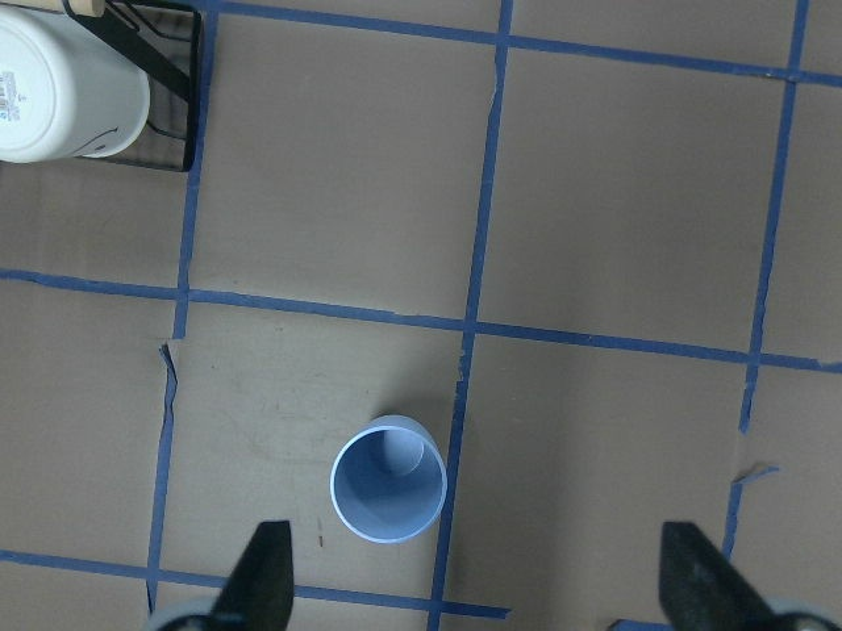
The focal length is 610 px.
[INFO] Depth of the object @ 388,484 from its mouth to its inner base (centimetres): 10.2 centimeters
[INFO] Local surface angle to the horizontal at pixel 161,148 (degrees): 7°
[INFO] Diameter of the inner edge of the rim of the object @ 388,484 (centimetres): 7.5 centimeters
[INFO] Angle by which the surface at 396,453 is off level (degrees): 4°
